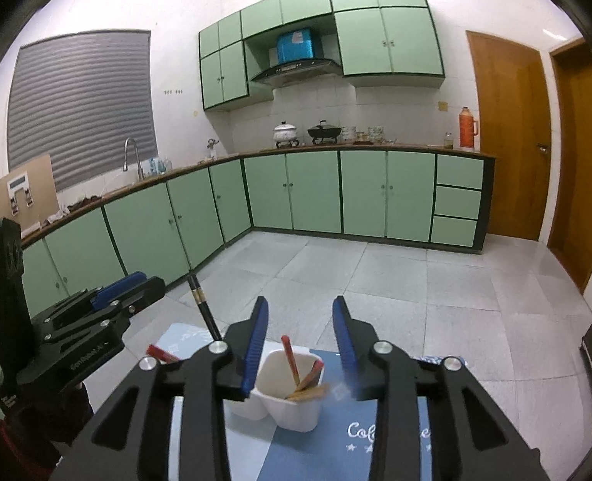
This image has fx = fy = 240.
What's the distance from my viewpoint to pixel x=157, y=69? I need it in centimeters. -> 153
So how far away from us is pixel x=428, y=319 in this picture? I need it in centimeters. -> 104
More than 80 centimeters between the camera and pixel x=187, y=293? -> yes
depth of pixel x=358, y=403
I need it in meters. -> 0.29
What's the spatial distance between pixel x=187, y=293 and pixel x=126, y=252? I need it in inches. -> 20
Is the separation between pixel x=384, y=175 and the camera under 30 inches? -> no
